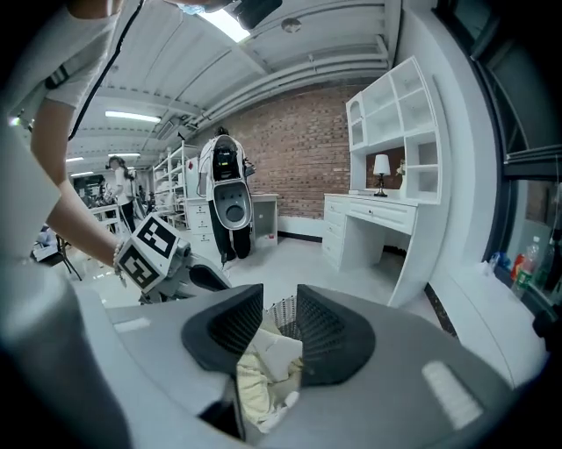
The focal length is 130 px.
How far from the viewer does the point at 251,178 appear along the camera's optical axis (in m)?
2.320

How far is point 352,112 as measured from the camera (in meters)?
1.130

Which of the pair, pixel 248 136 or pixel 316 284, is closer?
pixel 316 284

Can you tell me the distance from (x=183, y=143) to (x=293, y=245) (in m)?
2.950

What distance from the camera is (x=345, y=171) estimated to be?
1.592 meters

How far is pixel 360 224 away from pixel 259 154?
1896mm

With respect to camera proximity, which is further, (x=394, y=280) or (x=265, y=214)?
(x=265, y=214)

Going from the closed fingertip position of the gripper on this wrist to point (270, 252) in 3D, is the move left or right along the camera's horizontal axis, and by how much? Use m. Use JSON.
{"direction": "left", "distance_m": 0.104}

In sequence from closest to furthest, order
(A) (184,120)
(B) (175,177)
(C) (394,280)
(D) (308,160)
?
(C) (394,280)
(D) (308,160)
(A) (184,120)
(B) (175,177)

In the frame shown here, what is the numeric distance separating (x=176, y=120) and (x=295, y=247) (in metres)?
3.881

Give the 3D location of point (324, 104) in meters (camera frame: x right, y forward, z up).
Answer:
(0.640, 1.462, 1.628)

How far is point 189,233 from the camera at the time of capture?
237.8 centimetres

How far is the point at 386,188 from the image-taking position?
3.792 feet

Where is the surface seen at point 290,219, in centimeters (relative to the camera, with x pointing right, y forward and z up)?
(18.3, 210.6, 2.1)

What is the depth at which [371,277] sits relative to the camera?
1.039 meters

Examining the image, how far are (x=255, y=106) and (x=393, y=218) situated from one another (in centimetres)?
264.7

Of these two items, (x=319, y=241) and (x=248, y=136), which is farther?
(x=248, y=136)

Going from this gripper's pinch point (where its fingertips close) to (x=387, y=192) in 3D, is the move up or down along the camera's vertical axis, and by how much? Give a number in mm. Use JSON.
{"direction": "up", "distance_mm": 331}

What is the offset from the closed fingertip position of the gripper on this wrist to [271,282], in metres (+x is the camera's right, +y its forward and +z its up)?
(-0.054, 1.002, -0.492)

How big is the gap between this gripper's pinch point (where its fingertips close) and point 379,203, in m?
0.863

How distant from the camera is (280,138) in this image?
1892 mm

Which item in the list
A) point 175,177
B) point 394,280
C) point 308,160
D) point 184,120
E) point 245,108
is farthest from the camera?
point 175,177

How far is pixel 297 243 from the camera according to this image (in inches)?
74.97

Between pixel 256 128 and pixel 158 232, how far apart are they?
2.497 metres

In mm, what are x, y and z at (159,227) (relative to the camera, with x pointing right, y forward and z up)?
(-172, 155, -10)

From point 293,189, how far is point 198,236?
58.63 inches

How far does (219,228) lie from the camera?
50.65 inches
